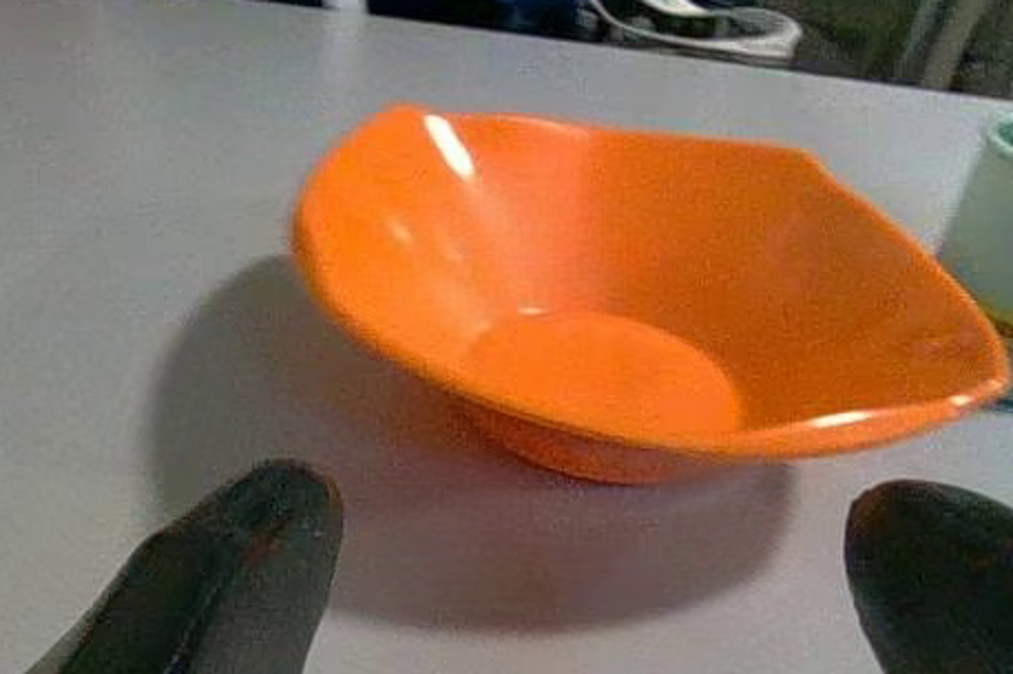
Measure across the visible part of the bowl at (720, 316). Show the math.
Actual size ≈ 17.3 cm
Edges: (302, 271), (1003, 348)
Size in the image = sqrt((1003 - 302)^2 + (348 - 271)^2) = 705 px
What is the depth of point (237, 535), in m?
0.078
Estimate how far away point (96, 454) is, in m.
0.232
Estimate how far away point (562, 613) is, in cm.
20.9
